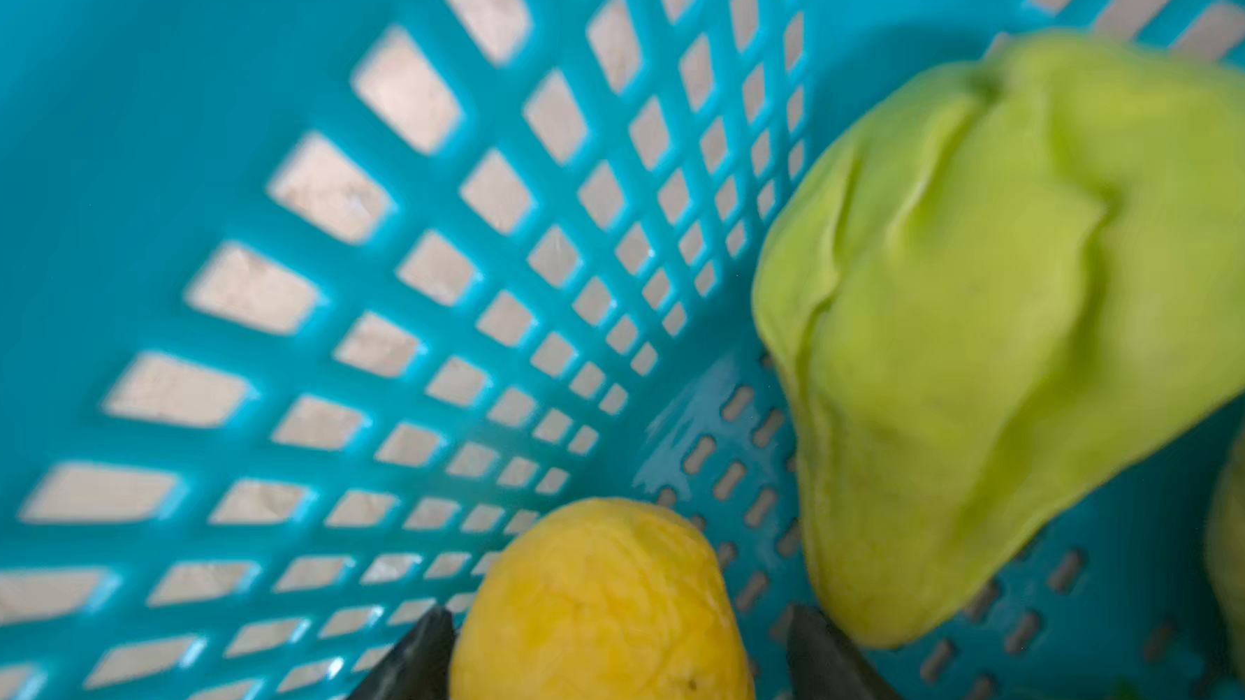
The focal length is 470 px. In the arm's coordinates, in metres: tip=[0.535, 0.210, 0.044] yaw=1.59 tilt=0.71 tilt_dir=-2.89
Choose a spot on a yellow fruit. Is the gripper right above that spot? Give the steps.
Yellow fruit: at (602, 655)
Going straight down, the gripper lands at: (616, 640)
Error right in the image ≈ 0.003 m
Error up in the image ≈ 0.005 m (measured in the arm's xy plane; from this camera angle, the point appears below the landing spot)
Image right, in the arm's axes = (cos(yaw), sin(yaw)) = (cos(1.59), sin(1.59)) = (-0.019, 1.000)
Image up, in the arm's axes = (-sin(yaw), cos(yaw)) = (-1.000, -0.019)
Move = error right · image right + error up · image up = 0.003 · (-0.019, 1.000) + 0.005 · (-1.000, -0.019) = (-0.005, 0.003) m
Goal = tip + move = (0.535, 0.210) + (-0.005, 0.003) = (0.530, 0.213) m
Length of the move = √((-0.005)² + 0.003²) = 0.006 m
Lined up (within 0.02 m)? 0.006 < 0.02, so yes
